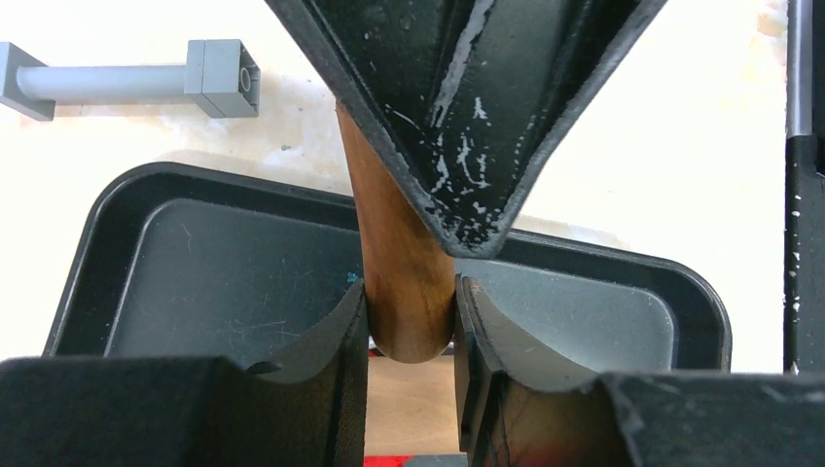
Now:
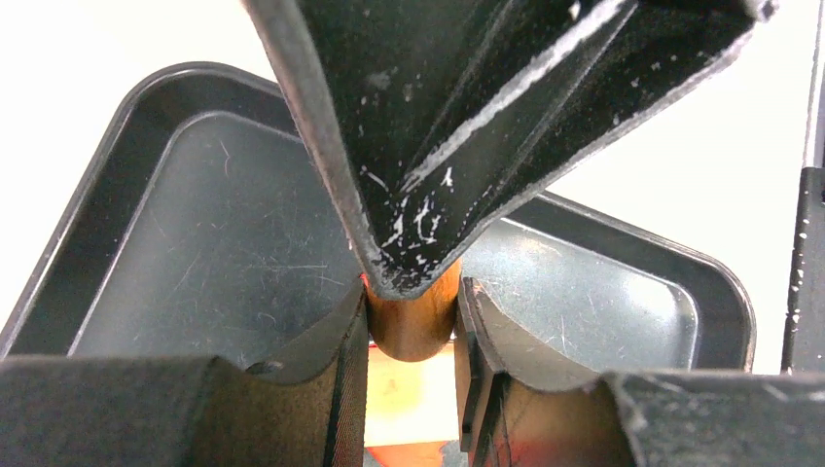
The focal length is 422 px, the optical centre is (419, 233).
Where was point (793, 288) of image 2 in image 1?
[790, 273]
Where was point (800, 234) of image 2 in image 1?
[792, 213]
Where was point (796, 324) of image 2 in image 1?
[797, 313]
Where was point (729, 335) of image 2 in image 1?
[705, 338]
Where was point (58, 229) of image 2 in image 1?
[55, 324]
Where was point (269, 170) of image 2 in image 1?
[227, 242]
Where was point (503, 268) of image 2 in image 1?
hidden
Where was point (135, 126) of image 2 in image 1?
[107, 227]
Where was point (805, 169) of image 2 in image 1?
[790, 139]
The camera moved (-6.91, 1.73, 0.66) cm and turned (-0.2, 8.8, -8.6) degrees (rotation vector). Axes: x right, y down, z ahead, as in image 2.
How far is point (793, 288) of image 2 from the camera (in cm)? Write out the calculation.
Match in image 1: (790, 273)
Lens distortion: small
Without the rotation = (790, 273) rotated by (0.2, -8.8, 8.6) degrees = (680, 312)
Disparity in x = 680 − 793 = -113 px
Pixels from centre = 680 − 419 = 261 px
Depth = (focal length × move right − pixels from centre × move ahead) ÷ disparity = (422 × (-6.91) − 261 × 0.66) ÷ (-113) = (-2916.02 − 172.26) ÷ (-113) = -3088.28 ÷ (-113) = 27.3 cm
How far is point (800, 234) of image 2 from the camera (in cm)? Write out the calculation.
Match in image 1: (792, 213)
Lens distortion: small
Without the rotation = (792, 213) rotated by (0.2, -8.8, 8.6) degrees = (689, 259)
Disparity in x = 689 − 800 = -111 px
Pixels from centre = 689 − 419 = 270 px
Depth = (focal length × move right − pixels from centre × move ahead) ÷ disparity = (422 × (-6.91) − 270 × 0.66) ÷ (-111) = (-2916.02 − 178.2) ÷ (-111) = -3094.22 ÷ (-111) = 27.9 cm
